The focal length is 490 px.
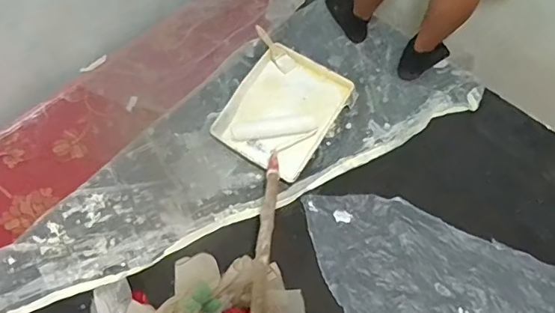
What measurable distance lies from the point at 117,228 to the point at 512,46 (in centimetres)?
160.8

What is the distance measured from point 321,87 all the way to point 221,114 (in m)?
0.31

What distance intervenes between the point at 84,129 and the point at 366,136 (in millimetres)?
896

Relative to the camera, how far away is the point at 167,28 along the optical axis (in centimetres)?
175.8

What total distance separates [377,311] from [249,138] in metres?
0.60

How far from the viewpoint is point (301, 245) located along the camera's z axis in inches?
51.63

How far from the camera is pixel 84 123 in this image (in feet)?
5.22

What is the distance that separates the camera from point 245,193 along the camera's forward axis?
1.37 metres

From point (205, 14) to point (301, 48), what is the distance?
1.386 ft

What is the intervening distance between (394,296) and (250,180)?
0.50 meters

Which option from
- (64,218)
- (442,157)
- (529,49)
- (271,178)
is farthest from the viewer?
(529,49)

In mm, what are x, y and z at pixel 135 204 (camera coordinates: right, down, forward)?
(-390, 130, 1338)

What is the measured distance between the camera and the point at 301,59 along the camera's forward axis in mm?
1509

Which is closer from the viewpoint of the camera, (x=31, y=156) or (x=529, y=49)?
(x=31, y=156)

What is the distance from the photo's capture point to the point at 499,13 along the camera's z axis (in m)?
1.83

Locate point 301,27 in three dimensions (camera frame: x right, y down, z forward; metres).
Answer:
(0.079, -0.421, 1.596)

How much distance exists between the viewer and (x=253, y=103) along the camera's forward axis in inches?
58.20

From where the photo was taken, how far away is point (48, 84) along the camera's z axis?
163.1 centimetres

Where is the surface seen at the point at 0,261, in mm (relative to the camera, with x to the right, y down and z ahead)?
(-712, 270, 1256)

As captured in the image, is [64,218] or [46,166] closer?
[64,218]

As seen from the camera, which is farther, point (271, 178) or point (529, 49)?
point (529, 49)

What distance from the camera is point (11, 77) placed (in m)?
1.56

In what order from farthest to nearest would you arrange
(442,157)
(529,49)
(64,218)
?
(529,49) → (442,157) → (64,218)
